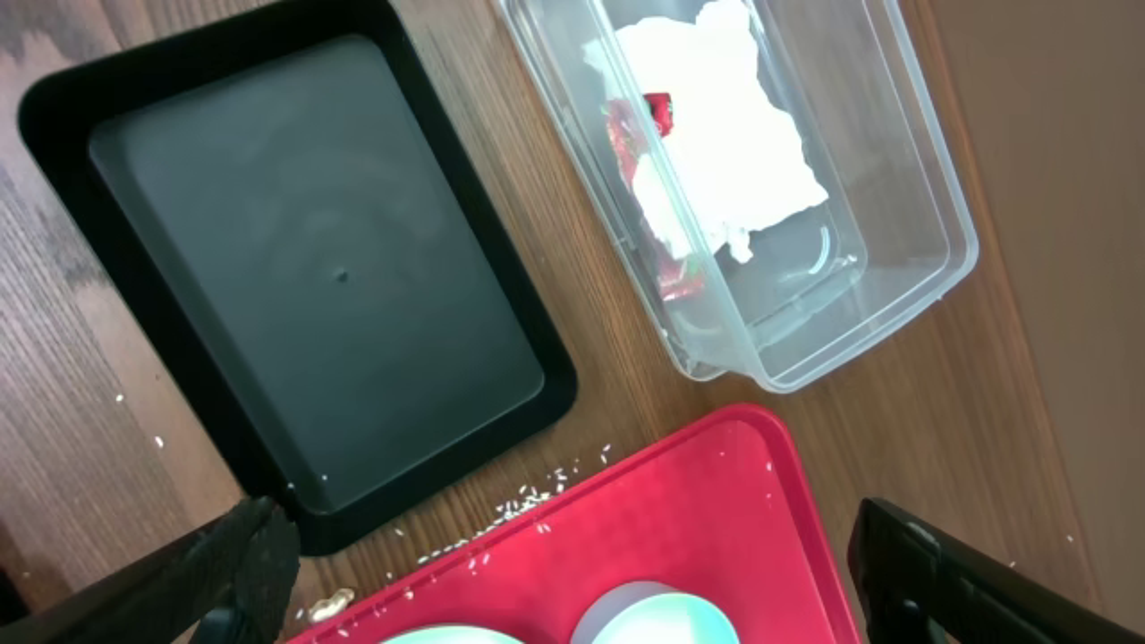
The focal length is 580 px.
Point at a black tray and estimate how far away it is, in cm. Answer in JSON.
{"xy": [247, 152], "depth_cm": 32.8}
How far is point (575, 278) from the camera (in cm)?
39.3
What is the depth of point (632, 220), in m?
0.39
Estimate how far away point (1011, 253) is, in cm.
52.8
